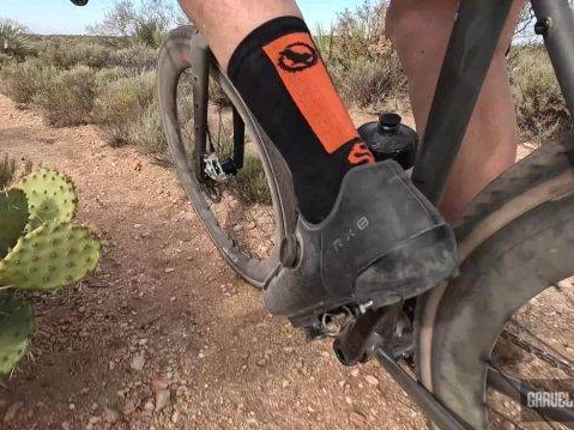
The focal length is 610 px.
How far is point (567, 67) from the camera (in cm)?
52.5
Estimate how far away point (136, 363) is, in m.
0.933
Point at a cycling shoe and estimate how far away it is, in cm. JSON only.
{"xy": [363, 249], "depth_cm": 61.7}
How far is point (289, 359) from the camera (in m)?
0.975
